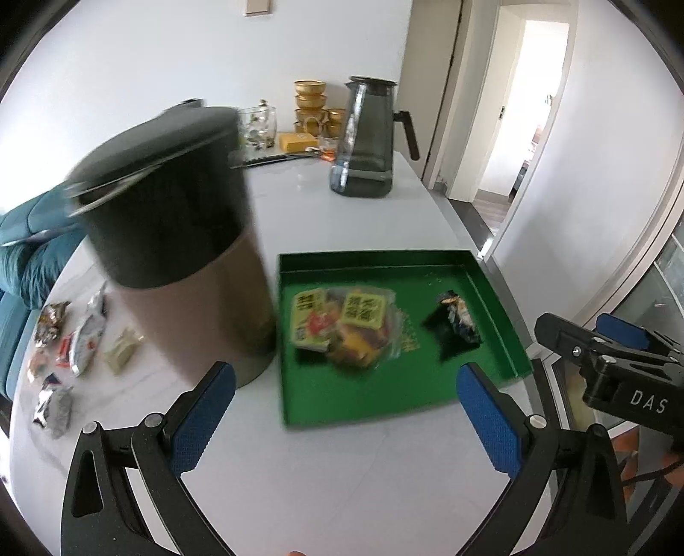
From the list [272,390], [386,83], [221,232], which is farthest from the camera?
[386,83]

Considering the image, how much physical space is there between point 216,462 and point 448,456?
9.35 inches

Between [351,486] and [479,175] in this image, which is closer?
[351,486]

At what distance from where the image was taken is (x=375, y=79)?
0.357 m

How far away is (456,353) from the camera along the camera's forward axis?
302 mm

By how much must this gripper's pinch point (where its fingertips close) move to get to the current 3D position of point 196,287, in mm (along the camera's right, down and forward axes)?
(-93, -36, 17)

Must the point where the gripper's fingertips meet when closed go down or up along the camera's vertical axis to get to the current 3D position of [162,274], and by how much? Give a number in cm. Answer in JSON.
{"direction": "up", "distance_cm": 4.3}

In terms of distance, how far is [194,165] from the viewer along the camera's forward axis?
0.104 metres

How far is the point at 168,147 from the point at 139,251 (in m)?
0.059

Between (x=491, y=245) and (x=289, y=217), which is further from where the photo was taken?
(x=491, y=245)

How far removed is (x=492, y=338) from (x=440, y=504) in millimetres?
228

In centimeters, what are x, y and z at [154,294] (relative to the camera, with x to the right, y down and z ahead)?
(-11.8, 0.4, 13.4)

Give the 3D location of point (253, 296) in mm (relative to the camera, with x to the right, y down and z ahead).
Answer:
(-73, 7, 204)

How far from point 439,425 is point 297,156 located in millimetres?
668

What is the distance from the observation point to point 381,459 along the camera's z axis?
0.218 meters

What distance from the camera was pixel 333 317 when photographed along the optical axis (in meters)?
0.268

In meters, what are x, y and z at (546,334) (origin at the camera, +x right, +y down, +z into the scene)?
(0.114, 0.026, 0.113)

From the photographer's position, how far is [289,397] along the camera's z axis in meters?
0.253

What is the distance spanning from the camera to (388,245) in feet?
1.407

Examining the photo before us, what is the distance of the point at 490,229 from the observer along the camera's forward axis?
6.447ft

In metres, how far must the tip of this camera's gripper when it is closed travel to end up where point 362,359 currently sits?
0.137

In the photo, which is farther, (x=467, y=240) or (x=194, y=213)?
(x=467, y=240)

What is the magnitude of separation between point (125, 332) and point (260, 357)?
0.648 feet

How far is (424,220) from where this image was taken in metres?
0.492

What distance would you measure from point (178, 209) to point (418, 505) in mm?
309

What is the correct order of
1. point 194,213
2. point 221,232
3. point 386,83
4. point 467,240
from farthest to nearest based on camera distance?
point 467,240, point 386,83, point 221,232, point 194,213

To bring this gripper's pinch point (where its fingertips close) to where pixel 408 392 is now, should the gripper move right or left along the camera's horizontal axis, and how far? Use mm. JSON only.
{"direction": "right", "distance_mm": 73}
